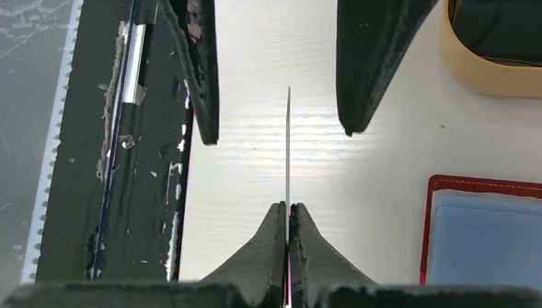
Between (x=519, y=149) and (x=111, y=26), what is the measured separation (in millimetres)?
320

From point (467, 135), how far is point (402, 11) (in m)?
0.169

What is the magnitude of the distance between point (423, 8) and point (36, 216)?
32.5 centimetres

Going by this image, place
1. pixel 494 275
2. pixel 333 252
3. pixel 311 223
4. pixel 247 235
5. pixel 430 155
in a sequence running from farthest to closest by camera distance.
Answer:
pixel 247 235, pixel 430 155, pixel 494 275, pixel 311 223, pixel 333 252

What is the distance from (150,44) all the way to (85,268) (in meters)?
0.178

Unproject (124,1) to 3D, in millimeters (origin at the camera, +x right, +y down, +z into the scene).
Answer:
(-123, -129, 346)

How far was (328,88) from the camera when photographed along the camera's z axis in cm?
26.9

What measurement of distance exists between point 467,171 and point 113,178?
24.5cm

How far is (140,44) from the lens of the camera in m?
0.329

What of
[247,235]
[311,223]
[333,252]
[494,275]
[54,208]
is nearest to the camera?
[333,252]

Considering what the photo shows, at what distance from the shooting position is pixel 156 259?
27.5 cm

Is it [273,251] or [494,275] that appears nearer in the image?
[273,251]

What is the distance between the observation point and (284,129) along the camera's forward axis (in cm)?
27.1

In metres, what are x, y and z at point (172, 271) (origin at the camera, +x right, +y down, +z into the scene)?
(-0.066, 0.079, 0.270)

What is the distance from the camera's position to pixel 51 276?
0.977 ft

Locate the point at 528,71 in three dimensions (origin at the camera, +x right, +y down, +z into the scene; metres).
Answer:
(0.130, -0.041, 0.193)

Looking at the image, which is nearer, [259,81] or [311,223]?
[311,223]

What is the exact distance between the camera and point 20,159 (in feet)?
1.108

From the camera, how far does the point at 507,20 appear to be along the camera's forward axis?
0.208m

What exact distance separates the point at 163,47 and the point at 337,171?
173 millimetres

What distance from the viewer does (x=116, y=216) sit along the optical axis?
0.965 feet

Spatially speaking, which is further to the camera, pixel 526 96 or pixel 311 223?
pixel 526 96

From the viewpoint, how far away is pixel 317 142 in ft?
0.858
